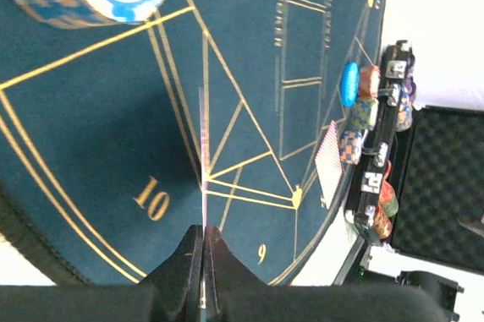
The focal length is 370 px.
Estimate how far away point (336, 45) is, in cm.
37.7
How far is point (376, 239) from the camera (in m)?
0.62
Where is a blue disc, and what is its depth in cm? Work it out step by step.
Location: (349, 78)
Opposite edges: (346, 105), (352, 63)
Size in the image = √((352 − 346)² + (105 − 63)²) = 42 px
True size ≈ 4.9 cm
Distance from the camera = focal length × true size ÷ size in the image = 370 × 4.9 ÷ 42 = 43.2 cm
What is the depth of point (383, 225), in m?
0.59
